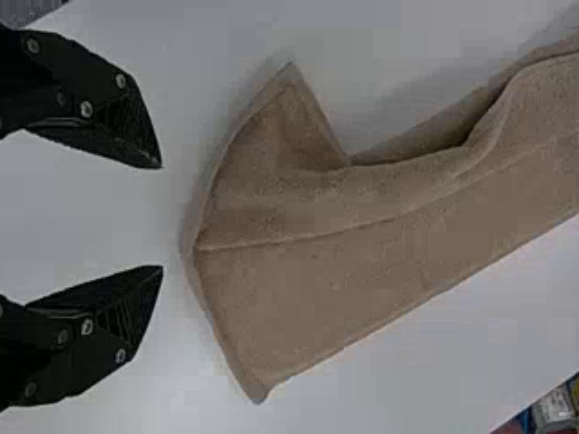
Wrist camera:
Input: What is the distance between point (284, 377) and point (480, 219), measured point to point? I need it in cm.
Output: 23.6
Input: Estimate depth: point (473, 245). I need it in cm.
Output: 37.1
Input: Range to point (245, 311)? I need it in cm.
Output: 33.4
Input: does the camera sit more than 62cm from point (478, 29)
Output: No.
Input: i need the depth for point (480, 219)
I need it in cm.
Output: 36.3
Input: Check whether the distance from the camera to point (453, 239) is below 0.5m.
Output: Yes.
